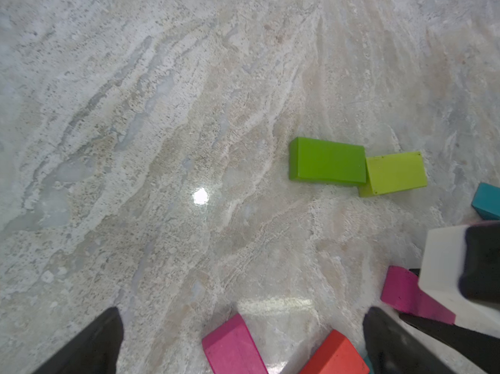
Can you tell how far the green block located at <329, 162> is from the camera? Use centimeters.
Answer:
19
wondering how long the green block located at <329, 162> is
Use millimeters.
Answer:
62
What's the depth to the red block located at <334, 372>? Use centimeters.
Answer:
17
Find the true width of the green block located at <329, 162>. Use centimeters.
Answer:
3
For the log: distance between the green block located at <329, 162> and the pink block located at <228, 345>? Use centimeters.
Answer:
14
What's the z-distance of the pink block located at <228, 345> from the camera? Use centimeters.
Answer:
16
